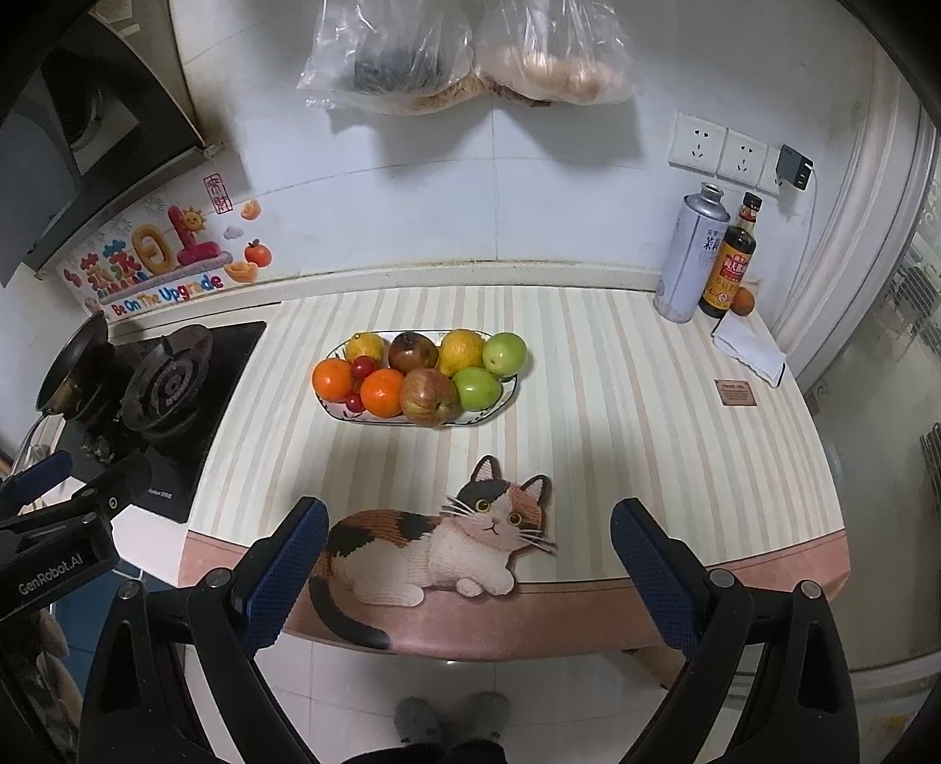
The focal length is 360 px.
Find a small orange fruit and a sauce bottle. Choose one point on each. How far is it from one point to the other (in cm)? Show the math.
Small orange fruit: pixel (380, 391), depth ≈ 43.2 cm
Sauce bottle: pixel (736, 250), depth ≈ 43.3 cm
Offset in the image plane ≈ 58.8 cm
Depth offset = 43.3 − 43.2 = 0.1 cm
Straight-line distance = √(offset in the image plane² + depth offset²) = √(58.8² + 0.1²) = 58.8 cm
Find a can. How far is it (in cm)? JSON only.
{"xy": [704, 218], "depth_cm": 38.7}
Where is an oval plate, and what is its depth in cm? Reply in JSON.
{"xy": [338, 409], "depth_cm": 46.1}
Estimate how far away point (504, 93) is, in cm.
32.9
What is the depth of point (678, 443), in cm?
42.1
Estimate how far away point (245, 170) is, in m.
0.420
